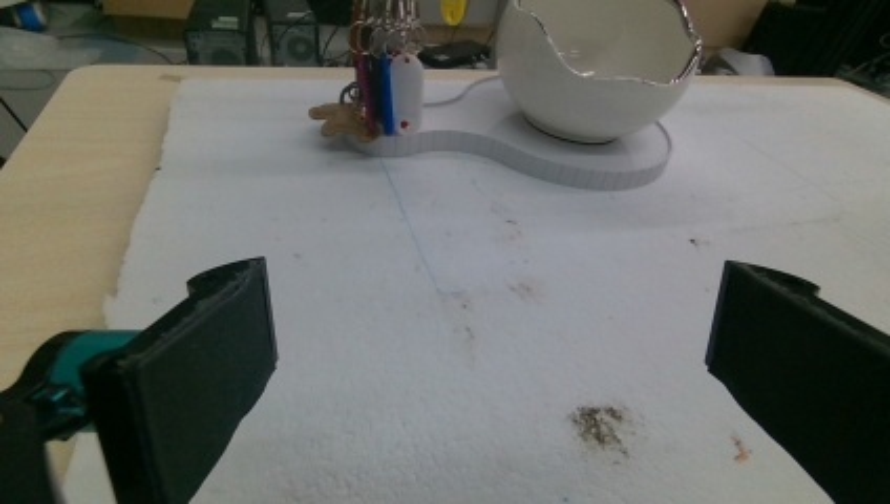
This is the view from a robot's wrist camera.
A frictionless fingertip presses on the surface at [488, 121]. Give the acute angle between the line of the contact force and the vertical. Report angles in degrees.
1

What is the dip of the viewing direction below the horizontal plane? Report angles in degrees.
41

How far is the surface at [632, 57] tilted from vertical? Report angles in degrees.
16

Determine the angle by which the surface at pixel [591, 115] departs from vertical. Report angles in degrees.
23

